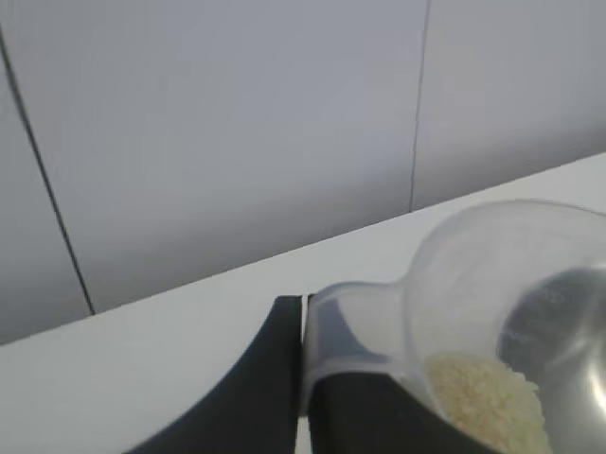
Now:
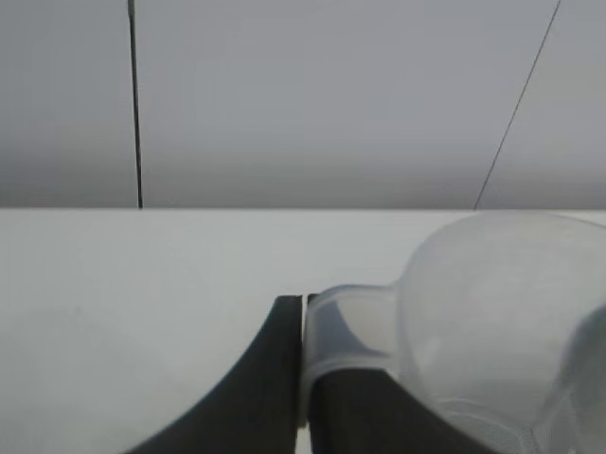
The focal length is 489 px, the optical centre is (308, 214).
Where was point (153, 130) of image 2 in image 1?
[83, 234]
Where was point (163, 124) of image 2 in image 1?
[90, 225]
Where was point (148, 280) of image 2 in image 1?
[116, 389]
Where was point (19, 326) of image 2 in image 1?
out of view
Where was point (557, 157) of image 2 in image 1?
[466, 140]
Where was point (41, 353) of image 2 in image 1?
out of view
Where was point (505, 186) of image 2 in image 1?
[430, 180]
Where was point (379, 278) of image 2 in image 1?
hidden
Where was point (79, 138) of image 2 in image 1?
[10, 265]
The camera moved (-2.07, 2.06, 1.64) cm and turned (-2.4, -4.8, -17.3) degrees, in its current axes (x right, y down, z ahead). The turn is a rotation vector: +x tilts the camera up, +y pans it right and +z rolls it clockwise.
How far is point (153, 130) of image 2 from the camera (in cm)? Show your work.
In image 1: (83, 234)
Lens distortion: small
Corrected for the turn = (83, 234) rotated by (2.4, 4.8, 17.3) degrees = (137, 154)
Parallax in y = 154 − 130 = 24 px
Pixels from centre = 154 − 214 = -60 px
Depth = (focal length × move down − pixels from centre × move ahead) ÷ parallax = (489 × 2.06 − (-60) × 1.64) ÷ 24 = (1007.34 − (-98.4)) ÷ 24 = 1105.74 ÷ 24 = 46.1 cm
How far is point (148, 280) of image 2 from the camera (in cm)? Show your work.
In image 1: (116, 389)
Lens distortion: small
Corrected for the turn = (116, 389) rotated by (2.4, 4.8, 17.3) degrees = (125, 305)
Parallax in y = 305 − 280 = 25 px
Pixels from centre = 305 − 214 = 91 px
Depth = (focal length × move down − pixels from centre × move ahead) ÷ parallax = (489 × 2.06 − 91 × 1.64) ÷ 25 = (1007.34 − 149.24) ÷ 25 = 858.1 ÷ 25 = 34.3 cm
